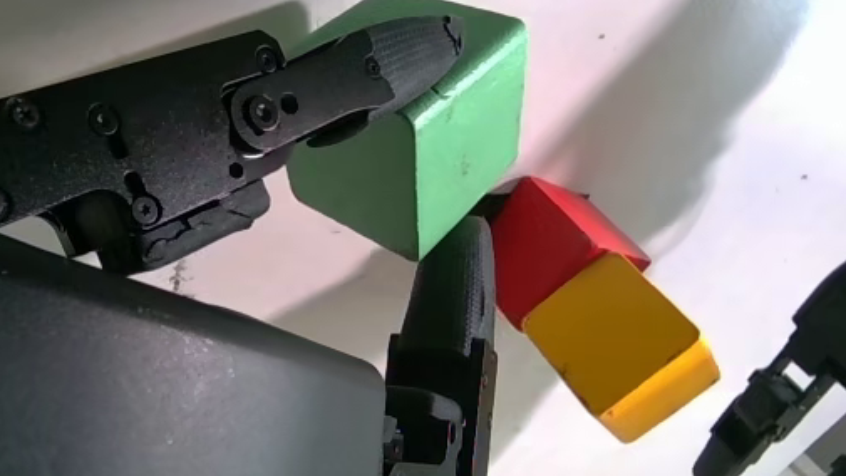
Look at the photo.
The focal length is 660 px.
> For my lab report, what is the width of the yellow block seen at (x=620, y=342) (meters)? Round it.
Approx. 0.06 meters
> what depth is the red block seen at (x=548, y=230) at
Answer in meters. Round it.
Approx. 0.26 meters
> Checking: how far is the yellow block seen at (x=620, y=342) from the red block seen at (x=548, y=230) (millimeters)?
Approx. 52 millimeters
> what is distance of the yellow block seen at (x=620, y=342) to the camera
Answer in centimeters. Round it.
Approx. 23 centimeters
